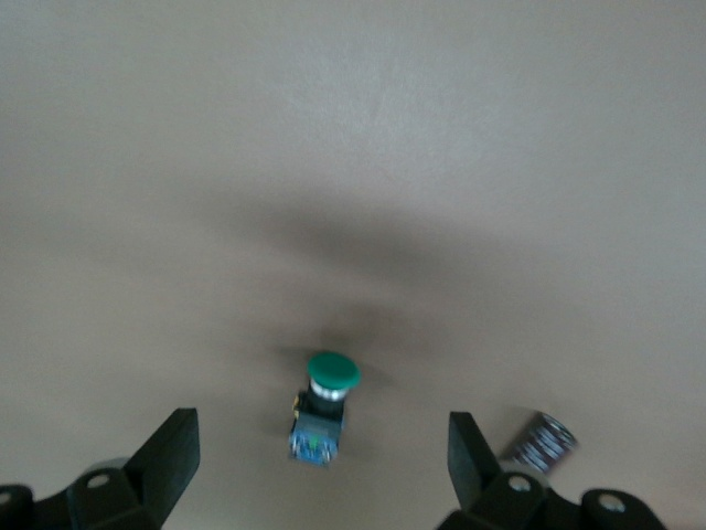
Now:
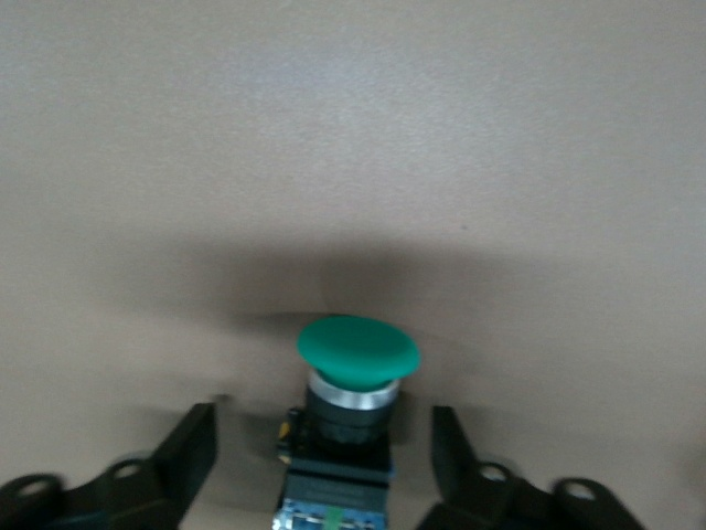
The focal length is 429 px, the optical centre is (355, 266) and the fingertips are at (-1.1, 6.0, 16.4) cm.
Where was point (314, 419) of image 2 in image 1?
[310, 399]
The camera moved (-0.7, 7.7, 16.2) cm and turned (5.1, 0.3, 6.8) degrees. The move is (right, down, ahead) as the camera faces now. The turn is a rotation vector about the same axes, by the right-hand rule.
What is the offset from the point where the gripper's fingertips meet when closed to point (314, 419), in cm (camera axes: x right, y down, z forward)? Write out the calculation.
In image 1: (310, 399)
Lens distortion: small
Corrected for the turn = (310, 399) rotated by (-5.1, -0.3, -6.8) degrees = (325, 447)
Shift in y = 447 - 419 = 28 px
Pixels from centre = 447 - 266 = 181 px
Depth = (focal length · move down - pixels from centre · move ahead) / shift = (429 · 7.7 - 181 · 16.2) / 28 = (3303.3 - 2932.2) / 28 = 371.1 / 28 = 13.3 cm
Right of the camera = (x - centre x) · depth / focal length = (314 - 355) · 13.3 / 429 = -1.3 cm
Down from the camera = (y - centre y) · depth / focal length = (419 - 266) · 13.3 / 429 = 4.7 cm
Offset = (right, down, depth) - fingertips = (-1.3, 4.7, 13.3) - (-1.1, 6.0, 16.4) = (-0.2, -1.3, -3.1) cm
Between the fingers? maybe
